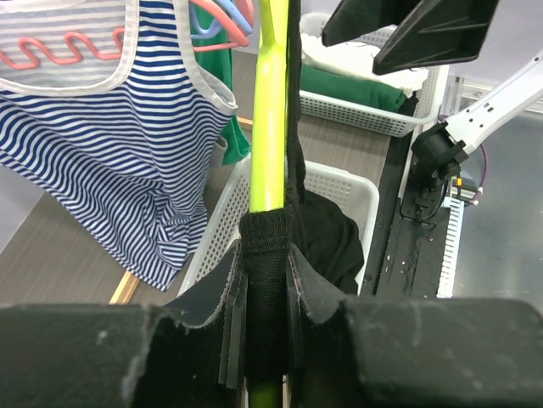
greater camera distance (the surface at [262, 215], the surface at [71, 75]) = surface at [71, 75]
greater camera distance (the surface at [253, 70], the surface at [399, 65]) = surface at [253, 70]
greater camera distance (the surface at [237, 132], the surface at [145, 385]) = surface at [237, 132]
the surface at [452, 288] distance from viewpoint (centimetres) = 59.9
